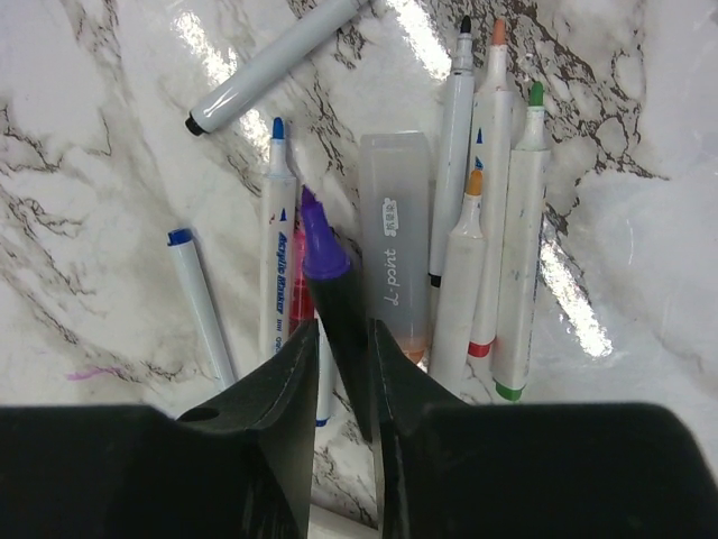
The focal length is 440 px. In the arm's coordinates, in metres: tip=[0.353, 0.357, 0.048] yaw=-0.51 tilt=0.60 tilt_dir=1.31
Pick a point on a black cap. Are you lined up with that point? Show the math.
Black cap: at (193, 126)
Where the gripper would land if lowered vertically: (344, 330)
Error right in the image ≈ -0.057 m
Error up in the image ≈ 0.067 m
Image right, in the arm's axes = (cos(yaw), sin(yaw)) = (cos(-0.51), sin(-0.51)) = (0.873, -0.488)
Image up, in the arm's axes = (-sin(yaw), cos(yaw)) = (0.488, 0.873)
Move = error right × image right + error up × image up = -0.057 × (0.873, -0.488) + 0.067 × (0.488, 0.873) = (-0.017, 0.086) m
New position = tip + move = (0.353, 0.357) + (-0.017, 0.086) = (0.336, 0.443) m
Length of the move = √((-0.017)² + 0.086²) = 0.088 m
Lined up (within 0.02 m)? 0.088 ≥ 0.02, so no
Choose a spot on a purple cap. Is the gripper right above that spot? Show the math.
Purple cap: at (328, 263)
Where the gripper would land if lowered vertically: (344, 330)
Error right in the image ≈ 0.001 m
Error up in the image ≈ 0.029 m
Image right, in the arm's axes = (cos(yaw), sin(yaw)) = (cos(-0.51), sin(-0.51)) = (0.873, -0.488)
Image up, in the arm's axes = (-sin(yaw), cos(yaw)) = (0.488, 0.873)
Move = error right × image right + error up × image up = 0.001 × (0.873, -0.488) + 0.029 × (0.488, 0.873) = (0.015, 0.025) m
New position = tip + move = (0.353, 0.357) + (0.015, 0.025) = (0.368, 0.382) m
Length of the move = √(0.015² + 0.025²) = 0.029 m
Lined up (within 0.02 m)? 0.029 ≥ 0.02, so no
